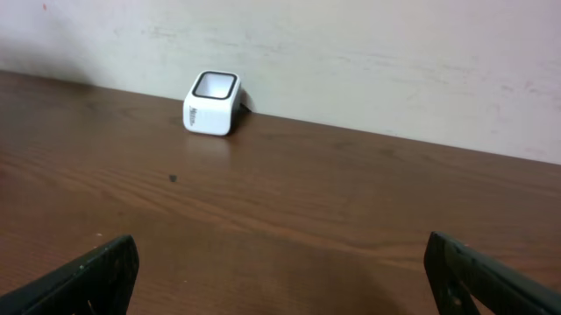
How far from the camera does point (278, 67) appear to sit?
1.858ft

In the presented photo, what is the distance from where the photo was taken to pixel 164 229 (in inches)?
12.50

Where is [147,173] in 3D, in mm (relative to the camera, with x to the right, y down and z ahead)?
(-185, 25, 403)

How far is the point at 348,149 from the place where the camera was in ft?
1.701

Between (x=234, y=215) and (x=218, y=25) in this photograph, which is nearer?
(x=234, y=215)

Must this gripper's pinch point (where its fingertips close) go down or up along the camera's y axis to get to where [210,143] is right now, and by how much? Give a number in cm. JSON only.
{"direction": "up", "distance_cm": 5.8}

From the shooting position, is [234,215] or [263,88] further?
[263,88]

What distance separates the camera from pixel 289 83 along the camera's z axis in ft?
1.892

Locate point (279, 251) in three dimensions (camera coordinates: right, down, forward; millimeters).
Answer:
(1, 102, 305)

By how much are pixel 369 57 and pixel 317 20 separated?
0.378ft

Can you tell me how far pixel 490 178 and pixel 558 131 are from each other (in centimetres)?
17.5

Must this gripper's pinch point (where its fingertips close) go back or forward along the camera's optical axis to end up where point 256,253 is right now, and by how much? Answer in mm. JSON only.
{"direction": "forward", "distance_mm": 205}

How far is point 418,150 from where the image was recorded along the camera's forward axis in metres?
0.534

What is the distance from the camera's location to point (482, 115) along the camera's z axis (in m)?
0.522

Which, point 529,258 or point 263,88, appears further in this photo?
point 263,88

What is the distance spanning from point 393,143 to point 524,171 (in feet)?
0.745

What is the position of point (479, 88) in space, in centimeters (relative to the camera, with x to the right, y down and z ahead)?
(36.0, -12.1, 50.3)

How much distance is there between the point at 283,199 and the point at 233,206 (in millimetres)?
67

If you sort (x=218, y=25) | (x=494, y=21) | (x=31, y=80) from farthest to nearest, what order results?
1. (x=31, y=80)
2. (x=218, y=25)
3. (x=494, y=21)

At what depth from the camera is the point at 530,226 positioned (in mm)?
375

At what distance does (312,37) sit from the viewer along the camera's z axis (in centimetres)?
52.5

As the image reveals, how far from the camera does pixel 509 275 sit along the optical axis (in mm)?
64

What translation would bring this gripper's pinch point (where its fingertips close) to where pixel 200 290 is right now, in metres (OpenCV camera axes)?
(-0.070, 0.088, 0.163)

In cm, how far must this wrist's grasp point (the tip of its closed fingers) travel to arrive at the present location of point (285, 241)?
23.0

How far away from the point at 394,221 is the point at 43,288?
1.186 ft

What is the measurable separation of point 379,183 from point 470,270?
377 mm

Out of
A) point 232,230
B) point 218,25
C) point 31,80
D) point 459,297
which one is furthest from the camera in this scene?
point 31,80
